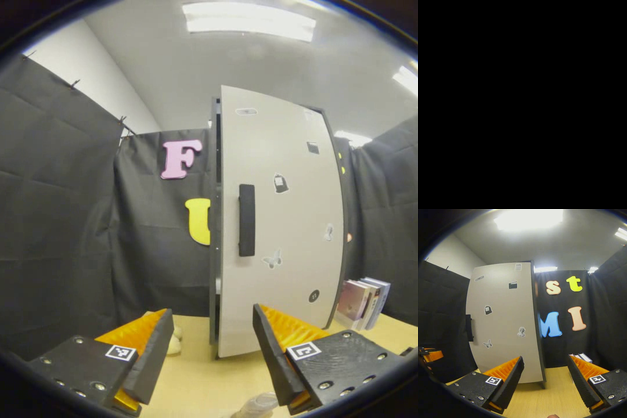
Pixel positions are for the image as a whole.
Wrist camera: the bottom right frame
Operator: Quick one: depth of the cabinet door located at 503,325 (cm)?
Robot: Somewhere near 40.7 cm.
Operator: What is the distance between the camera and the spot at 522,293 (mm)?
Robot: Estimated at 430 mm.
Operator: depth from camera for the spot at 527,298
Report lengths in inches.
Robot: Depth: 16.9 in.
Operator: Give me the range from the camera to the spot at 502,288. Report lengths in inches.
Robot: It's roughly 16.9 in from the lens.
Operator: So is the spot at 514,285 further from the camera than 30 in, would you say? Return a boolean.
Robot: false
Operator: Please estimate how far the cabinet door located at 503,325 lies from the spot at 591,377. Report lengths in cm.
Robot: Looks like 38.6 cm.
